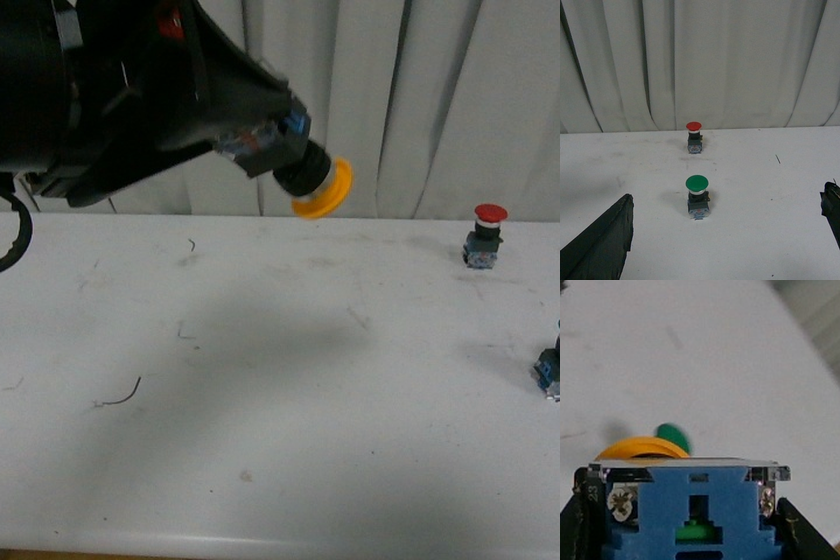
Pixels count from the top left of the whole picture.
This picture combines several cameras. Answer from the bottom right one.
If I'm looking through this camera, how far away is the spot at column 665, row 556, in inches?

3.3 in

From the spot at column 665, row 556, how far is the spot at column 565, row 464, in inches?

14.9 in

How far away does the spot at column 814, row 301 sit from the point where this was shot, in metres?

0.969 m

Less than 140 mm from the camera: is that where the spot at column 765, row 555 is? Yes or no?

Yes

